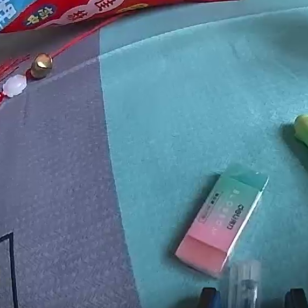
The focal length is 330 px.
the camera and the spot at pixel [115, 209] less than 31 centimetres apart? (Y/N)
Y
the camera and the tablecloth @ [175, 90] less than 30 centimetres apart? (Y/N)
Y
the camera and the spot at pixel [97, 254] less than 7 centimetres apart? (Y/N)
N
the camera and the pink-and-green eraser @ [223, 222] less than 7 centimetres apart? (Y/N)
N
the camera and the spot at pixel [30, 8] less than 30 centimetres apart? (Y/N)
Y
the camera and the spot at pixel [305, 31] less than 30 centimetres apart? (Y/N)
Y
